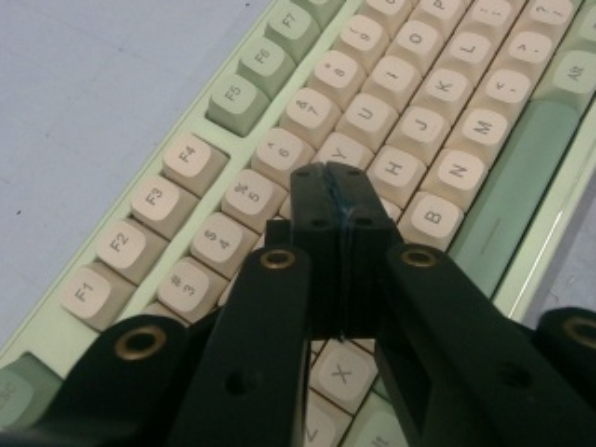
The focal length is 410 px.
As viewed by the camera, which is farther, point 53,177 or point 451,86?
point 53,177

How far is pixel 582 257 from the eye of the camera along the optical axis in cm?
14.6

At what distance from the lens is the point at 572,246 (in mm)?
148

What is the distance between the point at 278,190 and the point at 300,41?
0.062 metres

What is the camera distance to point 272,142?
0.469 feet

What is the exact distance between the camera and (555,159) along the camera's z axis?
133 millimetres

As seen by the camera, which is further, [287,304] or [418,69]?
[418,69]

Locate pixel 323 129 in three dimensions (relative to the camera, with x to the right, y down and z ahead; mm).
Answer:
(9, -34, 145)

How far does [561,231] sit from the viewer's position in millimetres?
133

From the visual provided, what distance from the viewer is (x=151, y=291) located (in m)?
0.136

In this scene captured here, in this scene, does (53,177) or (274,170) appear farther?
(53,177)

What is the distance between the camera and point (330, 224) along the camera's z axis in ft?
0.283

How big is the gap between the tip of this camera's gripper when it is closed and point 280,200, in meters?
0.035

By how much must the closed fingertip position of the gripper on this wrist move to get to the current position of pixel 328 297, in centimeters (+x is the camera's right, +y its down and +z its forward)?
(0.0, 2.0, -2.0)

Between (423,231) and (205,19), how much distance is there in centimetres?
16.9

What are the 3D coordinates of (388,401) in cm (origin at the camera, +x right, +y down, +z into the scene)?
(2.6, 5.2, 11.7)

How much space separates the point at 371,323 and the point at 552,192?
0.090m

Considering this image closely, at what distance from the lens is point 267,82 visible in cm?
15.2

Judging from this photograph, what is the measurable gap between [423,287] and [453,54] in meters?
0.114

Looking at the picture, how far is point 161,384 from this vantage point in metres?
0.055

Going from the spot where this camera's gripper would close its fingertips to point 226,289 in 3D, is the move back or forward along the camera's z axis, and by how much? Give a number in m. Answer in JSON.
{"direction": "forward", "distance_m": 0.025}

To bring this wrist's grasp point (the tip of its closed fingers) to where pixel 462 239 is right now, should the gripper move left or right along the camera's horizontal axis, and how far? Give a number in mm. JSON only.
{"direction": "right", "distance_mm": 47}

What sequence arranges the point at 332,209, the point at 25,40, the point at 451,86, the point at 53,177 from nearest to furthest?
1. the point at 332,209
2. the point at 451,86
3. the point at 53,177
4. the point at 25,40

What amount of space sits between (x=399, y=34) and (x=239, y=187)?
8.5 cm

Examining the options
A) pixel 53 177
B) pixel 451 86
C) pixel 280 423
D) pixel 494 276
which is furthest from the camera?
pixel 53 177

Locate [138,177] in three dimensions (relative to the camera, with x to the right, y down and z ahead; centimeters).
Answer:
(-6.0, -1.7, 15.2)

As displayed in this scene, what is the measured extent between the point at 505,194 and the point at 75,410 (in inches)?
5.07
